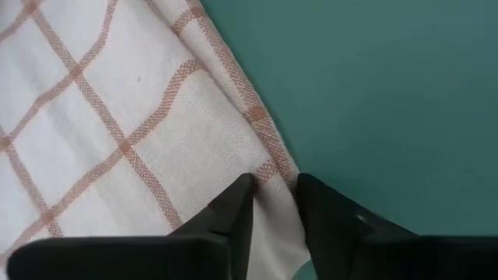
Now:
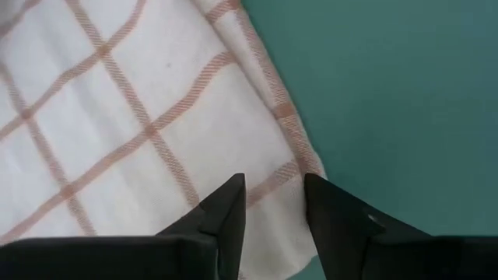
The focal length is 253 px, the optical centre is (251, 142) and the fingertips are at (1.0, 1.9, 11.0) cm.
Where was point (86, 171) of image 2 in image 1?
[65, 194]
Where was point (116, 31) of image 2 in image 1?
[87, 51]
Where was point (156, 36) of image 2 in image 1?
[124, 51]
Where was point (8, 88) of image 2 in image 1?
out of view
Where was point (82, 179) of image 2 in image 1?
[61, 203]
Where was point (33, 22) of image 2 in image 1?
[9, 52]
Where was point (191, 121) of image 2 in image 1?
[164, 133]
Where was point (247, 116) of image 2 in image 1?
[220, 122]
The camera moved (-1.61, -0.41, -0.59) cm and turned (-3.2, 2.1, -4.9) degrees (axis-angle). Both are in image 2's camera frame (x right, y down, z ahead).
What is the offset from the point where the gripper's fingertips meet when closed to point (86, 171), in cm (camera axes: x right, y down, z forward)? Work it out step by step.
Same point in image 1: (65, 194)
Lens distortion: small
Corrected for the turn = (65, 194) rotated by (3.2, -2.1, 4.9) degrees = (49, 164)
Parallax in x = 49 - 86 = -37 px
Pixels from centre = 49 - 251 = -202 px
Depth = (focal length * move right - pixels from centre * move ahead) / parallax = (253 * (-1.61) - (-202) * (-0.59)) / (-37) = (-407.33 - 119.18) / (-37) = -526.51 / (-37) = 14.2 cm
Right of the camera = (x - centre x) * depth / focal length = (86 - 251) * 14.2 / 253 = -9.3 cm
Down from the camera = (y - centre y) * depth / focal length = (171 - 142) * 14.2 / 253 = 1.6 cm
From the fingertips = (right, down, depth) - fingertips = (-9.3, 1.6, 14.2) - (1.0, 1.9, 11.0) = (-10.3, -0.3, 3.2) cm
Between the fingers? no
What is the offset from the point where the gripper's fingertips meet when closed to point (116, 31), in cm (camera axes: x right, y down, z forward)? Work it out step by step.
Same point in image 1: (87, 51)
Lens distortion: small
Corrected for the turn = (87, 51) rotated by (3.2, -2.1, 4.9) degrees = (79, 17)
Parallax in x = 79 - 116 = -37 px
Pixels from centre = 79 - 251 = -172 px
Depth = (focal length * move right - pixels from centre * move ahead) / parallax = (253 * (-1.61) - (-172) * (-0.59)) / (-37) = (-407.33 - 101.48) / (-37) = -508.81 / (-37) = 13.8 cm
Right of the camera = (x - centre x) * depth / focal length = (116 - 251) * 13.8 / 253 = -7.4 cm
Down from the camera = (y - centre y) * depth / focal length = (31 - 142) * 13.8 / 253 = -6.1 cm
From the fingertips = (right, down, depth) - fingertips = (-7.4, -6.1, 13.8) - (1.0, 1.9, 11.0) = (-8.4, -8.0, 2.8) cm
Between the fingers? no
